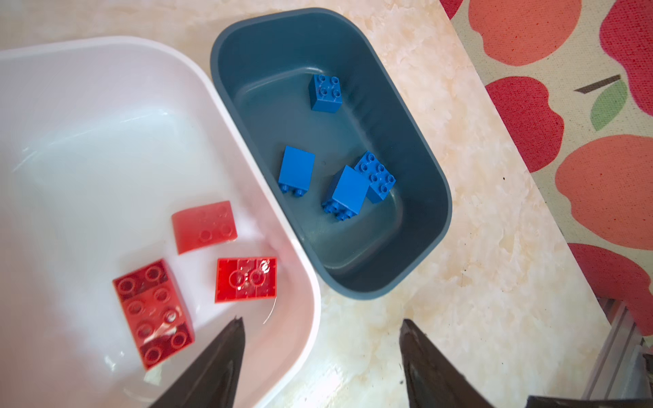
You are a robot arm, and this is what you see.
In the real scene, the small glossy blue plastic brick at pixel (325, 94) and the red lego at pixel (153, 305) are separated by two hundred thirty-eight millimetres, point to point.
To grasp the small glossy blue plastic brick at pixel (325, 94), the gripper must open about thirty-seven millimetres.
Given the small glossy blue plastic brick at pixel (325, 94) and the red lego at pixel (153, 305), the farther one from the lens is the small glossy blue plastic brick.
